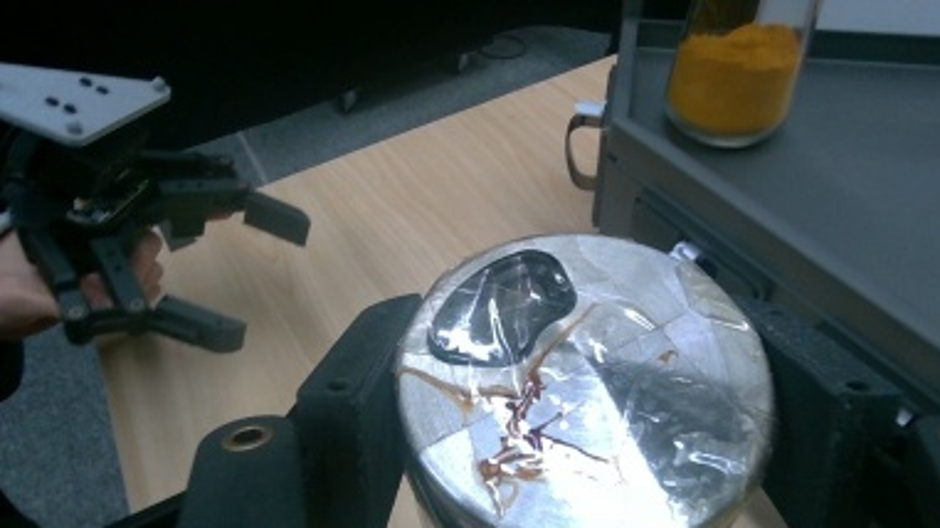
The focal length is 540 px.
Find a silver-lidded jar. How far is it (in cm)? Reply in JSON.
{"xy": [585, 398], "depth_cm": 7.3}
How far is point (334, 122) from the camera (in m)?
1.682
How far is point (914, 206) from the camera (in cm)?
27.0
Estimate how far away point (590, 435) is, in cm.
6.9
